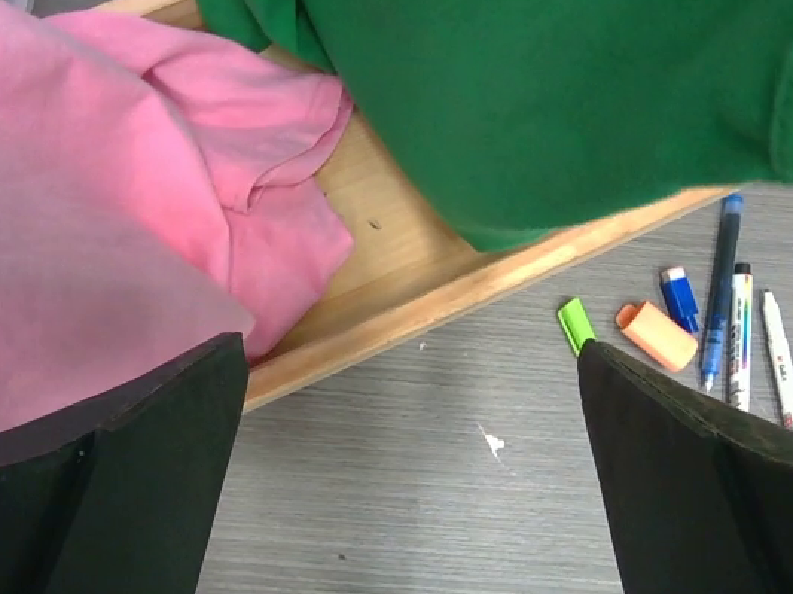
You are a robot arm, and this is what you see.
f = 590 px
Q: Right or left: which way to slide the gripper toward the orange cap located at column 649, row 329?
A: From what I can see, right.
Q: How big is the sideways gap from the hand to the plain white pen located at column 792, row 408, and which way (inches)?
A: About 8.6 in to the right, I think.
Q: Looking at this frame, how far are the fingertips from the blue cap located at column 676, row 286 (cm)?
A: It's 24.4 cm.
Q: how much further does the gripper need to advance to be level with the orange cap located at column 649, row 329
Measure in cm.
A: 10.7 cm ahead.
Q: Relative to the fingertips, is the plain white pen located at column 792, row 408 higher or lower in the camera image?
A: In the camera image, the plain white pen located at column 792, row 408 appears lower than the fingertips.
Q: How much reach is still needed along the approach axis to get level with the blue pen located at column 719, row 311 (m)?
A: 0.122 m more.
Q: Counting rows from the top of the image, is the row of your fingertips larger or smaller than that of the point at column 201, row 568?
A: The row number is smaller for the fingertips.
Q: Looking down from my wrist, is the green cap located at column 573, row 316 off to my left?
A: no
